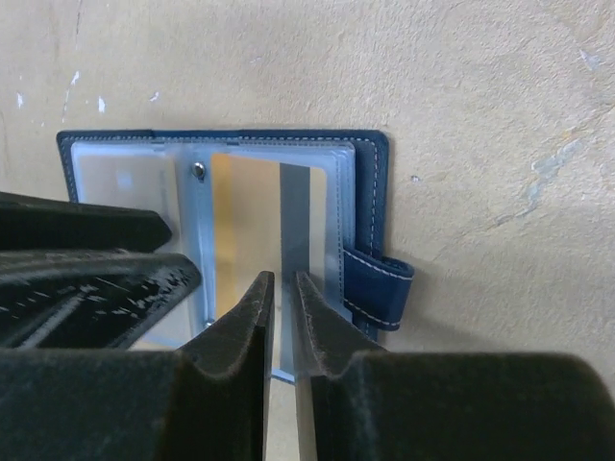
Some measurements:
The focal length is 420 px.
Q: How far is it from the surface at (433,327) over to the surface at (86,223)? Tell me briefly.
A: About 12.9 cm.
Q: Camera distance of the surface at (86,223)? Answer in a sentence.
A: I'd estimate 14.8 cm.
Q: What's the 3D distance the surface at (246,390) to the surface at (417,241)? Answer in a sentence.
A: They're about 8.9 cm apart.
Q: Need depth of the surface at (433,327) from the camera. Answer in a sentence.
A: Its depth is about 14.4 cm.
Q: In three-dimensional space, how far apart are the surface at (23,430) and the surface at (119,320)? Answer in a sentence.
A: I get 10.0 cm.
